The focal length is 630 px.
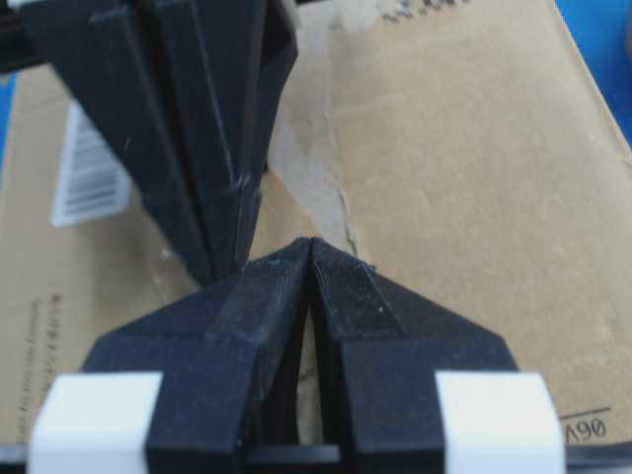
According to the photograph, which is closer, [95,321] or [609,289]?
[609,289]

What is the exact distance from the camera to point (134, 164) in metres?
0.132

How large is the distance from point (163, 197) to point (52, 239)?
0.327 feet

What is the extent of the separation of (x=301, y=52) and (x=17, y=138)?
0.389 ft

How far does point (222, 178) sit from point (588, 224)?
100 mm

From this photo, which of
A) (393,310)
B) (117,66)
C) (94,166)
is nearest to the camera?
(393,310)

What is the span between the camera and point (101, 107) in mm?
127

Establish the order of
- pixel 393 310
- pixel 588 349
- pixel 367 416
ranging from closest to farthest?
1. pixel 367 416
2. pixel 393 310
3. pixel 588 349

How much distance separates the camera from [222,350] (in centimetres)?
7.3

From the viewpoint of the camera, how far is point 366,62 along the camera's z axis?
21.5 cm

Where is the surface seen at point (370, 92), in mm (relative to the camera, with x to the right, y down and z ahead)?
(22, -46, 208)

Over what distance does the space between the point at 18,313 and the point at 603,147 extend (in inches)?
7.33

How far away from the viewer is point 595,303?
0.156 metres

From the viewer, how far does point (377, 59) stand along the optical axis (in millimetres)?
214

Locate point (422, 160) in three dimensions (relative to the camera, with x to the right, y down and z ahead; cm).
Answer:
(3.6, -2.2, 19.0)

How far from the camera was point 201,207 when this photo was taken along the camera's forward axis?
0.135m

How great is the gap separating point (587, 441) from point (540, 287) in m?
0.039

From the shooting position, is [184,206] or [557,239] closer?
[184,206]

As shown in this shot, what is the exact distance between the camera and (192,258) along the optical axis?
0.459 feet

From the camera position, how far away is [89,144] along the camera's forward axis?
0.765ft

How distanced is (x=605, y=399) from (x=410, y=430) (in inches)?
4.07

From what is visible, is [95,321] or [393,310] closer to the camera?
[393,310]

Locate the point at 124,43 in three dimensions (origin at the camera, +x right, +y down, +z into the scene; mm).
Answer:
(-34, -36, 119)
